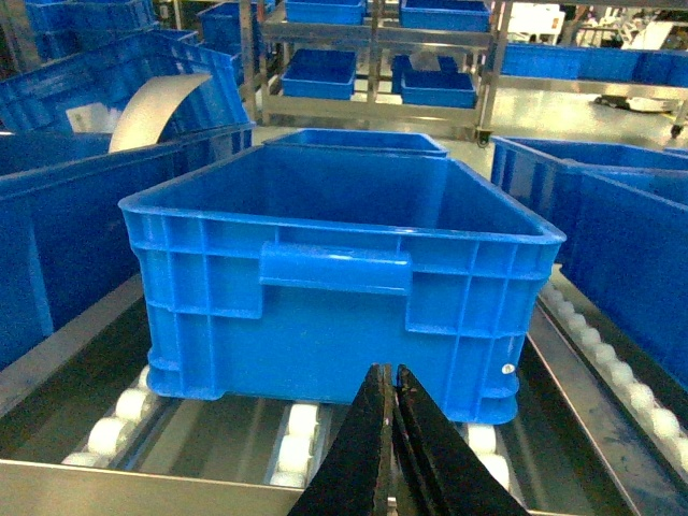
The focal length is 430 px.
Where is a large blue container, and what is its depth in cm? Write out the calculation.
Location: (299, 266)
Edges: (141, 263), (536, 296)
Apparent size = √((536 − 141)² + (296 − 263)²) = 396 px
Real size ≈ 29.4 cm
Depth = focal length × real size / apparent size = 430 × 29.4 / 396 = 31.9 cm
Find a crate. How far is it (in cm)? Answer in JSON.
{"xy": [66, 255], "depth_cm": 44.0}
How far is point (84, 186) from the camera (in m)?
0.46
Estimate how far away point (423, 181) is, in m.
0.70
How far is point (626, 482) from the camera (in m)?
0.29
